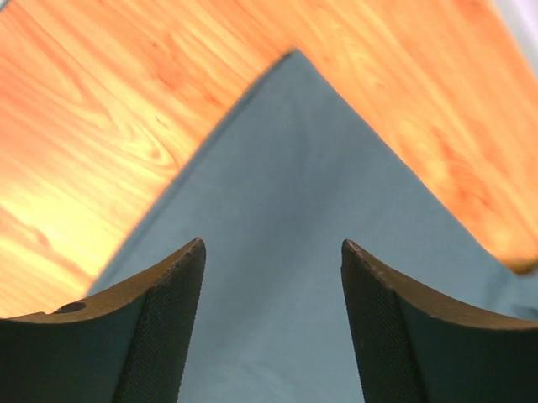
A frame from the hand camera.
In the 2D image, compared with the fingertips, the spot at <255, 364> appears lower.
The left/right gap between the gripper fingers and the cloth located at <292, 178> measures 0.017 metres right.
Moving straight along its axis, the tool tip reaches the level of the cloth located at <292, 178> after 0.142 metres.
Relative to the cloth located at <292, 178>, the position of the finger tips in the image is lower.
